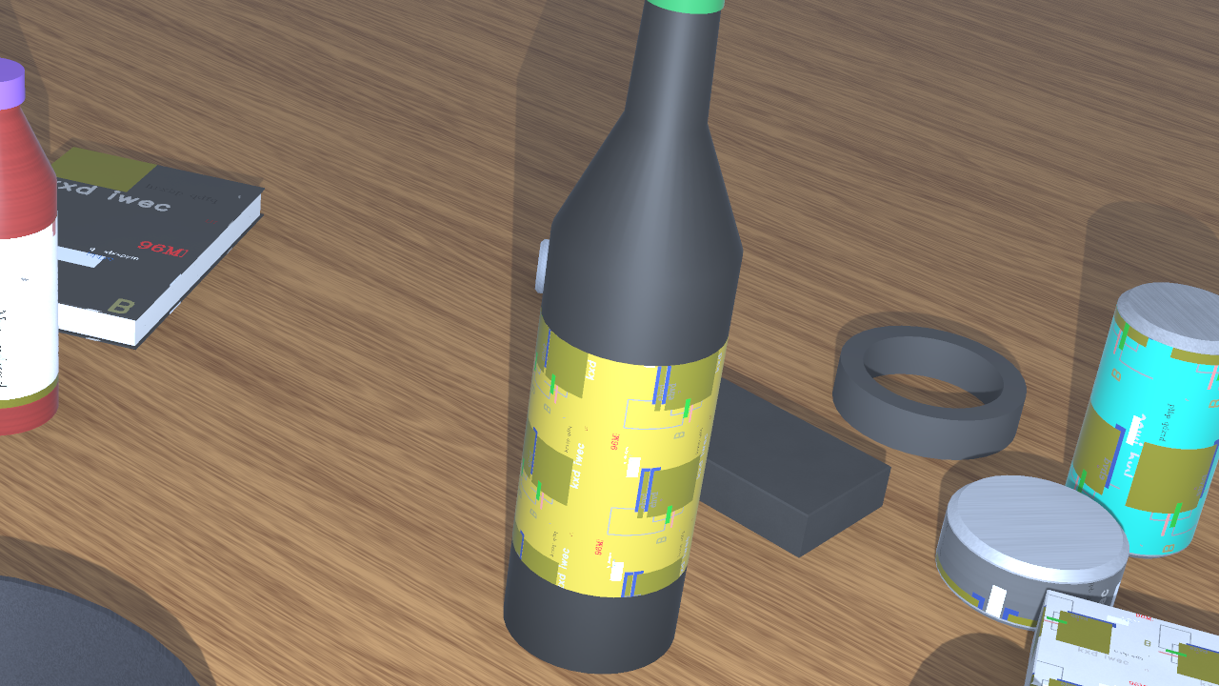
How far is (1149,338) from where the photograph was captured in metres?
0.904

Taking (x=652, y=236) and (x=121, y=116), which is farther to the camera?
(x=121, y=116)

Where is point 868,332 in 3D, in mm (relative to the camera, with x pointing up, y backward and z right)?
(5, -1076, 142)

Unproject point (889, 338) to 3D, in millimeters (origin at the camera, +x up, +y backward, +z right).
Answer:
(2, -1074, 154)

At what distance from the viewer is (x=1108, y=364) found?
0.931 m

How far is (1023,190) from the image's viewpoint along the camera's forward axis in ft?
4.414

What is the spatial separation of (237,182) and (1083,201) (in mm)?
575

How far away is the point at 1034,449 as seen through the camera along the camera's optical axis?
1036mm

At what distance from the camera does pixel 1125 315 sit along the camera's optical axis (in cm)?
91.7

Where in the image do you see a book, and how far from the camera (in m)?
(138, 241), 1.073 m

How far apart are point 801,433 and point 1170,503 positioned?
180 mm

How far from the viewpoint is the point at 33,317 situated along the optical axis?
2.961ft

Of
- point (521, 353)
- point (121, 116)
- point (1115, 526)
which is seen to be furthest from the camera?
point (121, 116)

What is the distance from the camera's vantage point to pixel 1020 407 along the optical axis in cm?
102.8

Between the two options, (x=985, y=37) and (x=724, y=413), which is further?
(x=985, y=37)

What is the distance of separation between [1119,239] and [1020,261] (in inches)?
3.65

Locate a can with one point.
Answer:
[1028, 548]

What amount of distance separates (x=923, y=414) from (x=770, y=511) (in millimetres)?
126

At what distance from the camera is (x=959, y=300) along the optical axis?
1.181 m
